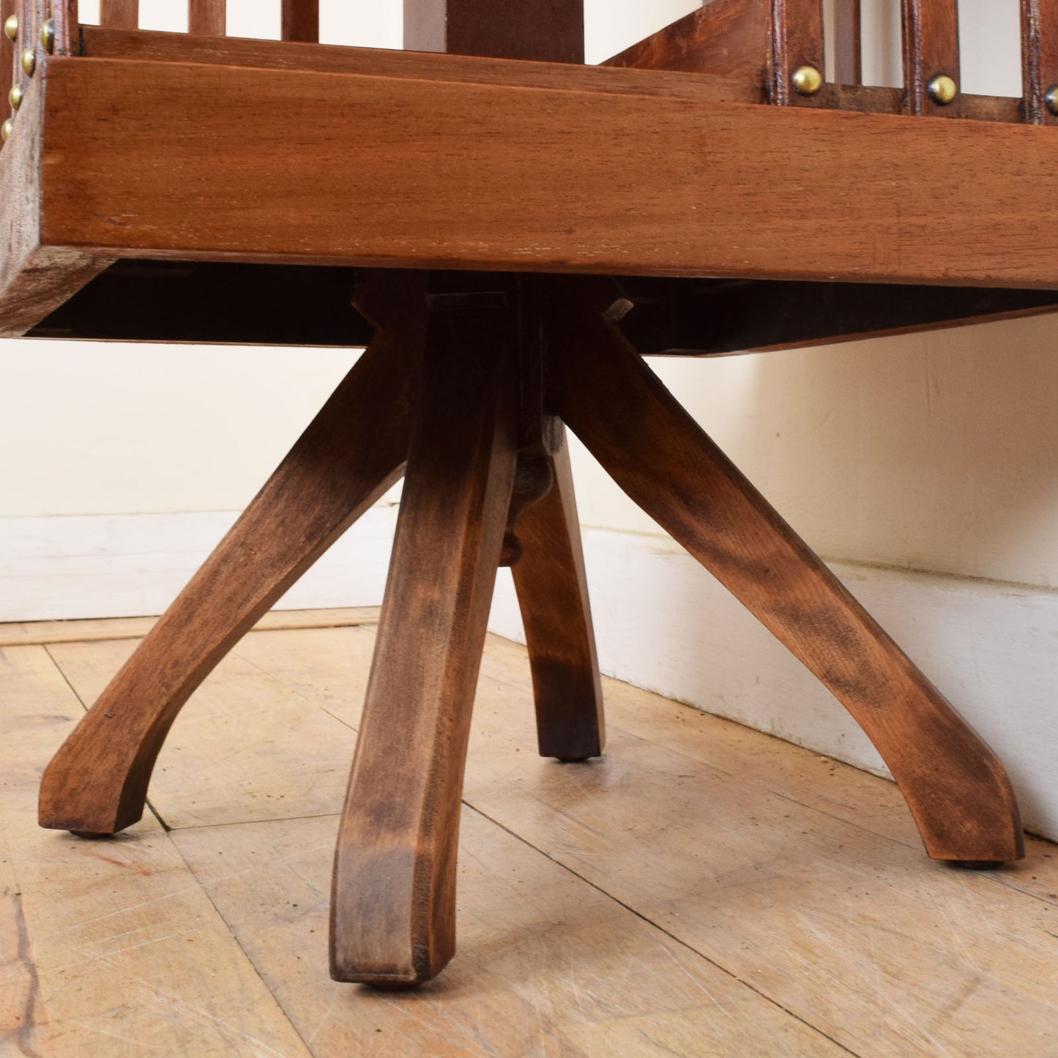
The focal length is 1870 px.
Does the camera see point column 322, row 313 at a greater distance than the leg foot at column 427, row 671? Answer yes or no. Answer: yes
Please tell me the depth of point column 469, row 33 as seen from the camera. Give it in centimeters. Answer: 82.4 cm
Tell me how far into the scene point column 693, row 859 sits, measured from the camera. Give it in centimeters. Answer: 89.1 cm
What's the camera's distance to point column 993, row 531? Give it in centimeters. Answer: 101.8 cm
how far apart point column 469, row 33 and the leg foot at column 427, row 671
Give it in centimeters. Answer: 28.3 cm
